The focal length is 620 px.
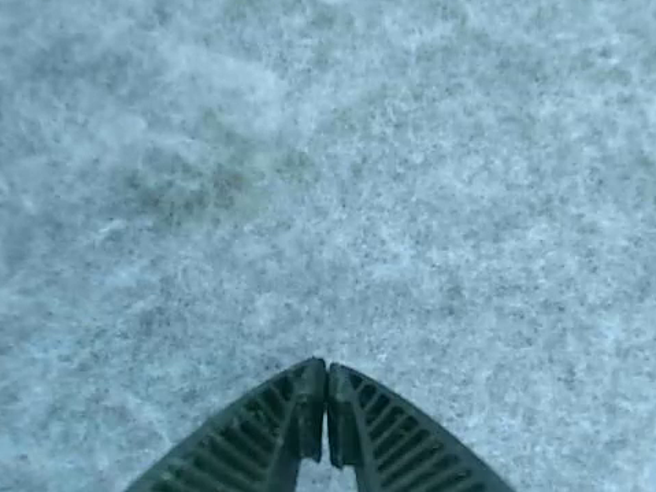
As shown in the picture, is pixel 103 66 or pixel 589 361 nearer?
pixel 589 361

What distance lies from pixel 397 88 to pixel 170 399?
8.7cm

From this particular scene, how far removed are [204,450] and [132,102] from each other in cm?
8.8

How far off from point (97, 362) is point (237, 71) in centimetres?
7.3

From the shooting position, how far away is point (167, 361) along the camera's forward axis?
13.8 centimetres

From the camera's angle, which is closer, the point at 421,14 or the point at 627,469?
the point at 627,469

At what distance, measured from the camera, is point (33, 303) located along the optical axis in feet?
0.469

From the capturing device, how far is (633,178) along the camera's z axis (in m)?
0.137

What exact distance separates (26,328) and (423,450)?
0.094m

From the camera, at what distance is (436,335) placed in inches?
5.30

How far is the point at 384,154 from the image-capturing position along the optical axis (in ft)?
0.468

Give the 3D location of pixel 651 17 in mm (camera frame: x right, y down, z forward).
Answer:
(76, -54, 143)

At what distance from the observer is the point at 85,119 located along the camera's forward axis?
15.0cm

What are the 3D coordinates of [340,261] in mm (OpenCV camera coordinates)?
(3, 3, 139)

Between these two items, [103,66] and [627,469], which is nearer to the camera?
[627,469]

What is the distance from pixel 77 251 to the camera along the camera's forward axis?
5.69 inches

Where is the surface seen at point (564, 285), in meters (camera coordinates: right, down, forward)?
(0.053, 0.009, 0.134)

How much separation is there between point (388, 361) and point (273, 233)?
3.9 cm

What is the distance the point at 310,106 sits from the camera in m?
0.146

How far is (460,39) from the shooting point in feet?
0.479

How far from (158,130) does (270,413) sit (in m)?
0.075
